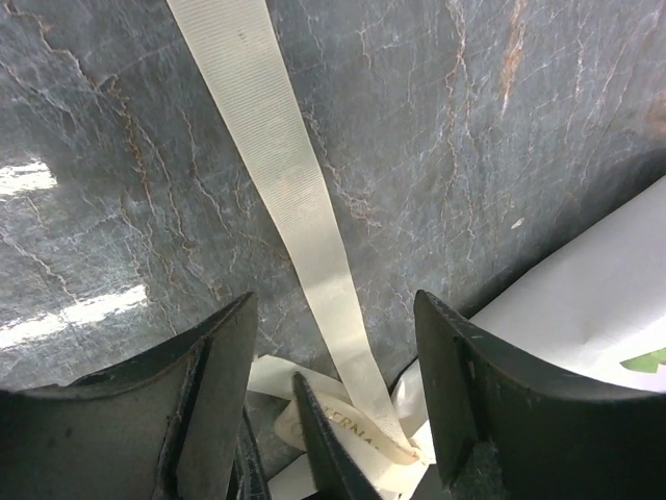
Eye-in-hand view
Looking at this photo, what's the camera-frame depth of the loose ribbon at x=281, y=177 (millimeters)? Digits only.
155
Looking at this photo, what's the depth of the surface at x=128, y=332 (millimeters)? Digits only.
161
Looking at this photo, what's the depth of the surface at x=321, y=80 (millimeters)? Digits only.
139
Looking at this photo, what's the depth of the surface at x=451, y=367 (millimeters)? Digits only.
101
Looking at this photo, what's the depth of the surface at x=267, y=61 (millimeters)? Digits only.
127
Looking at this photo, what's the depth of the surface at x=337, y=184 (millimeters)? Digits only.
171
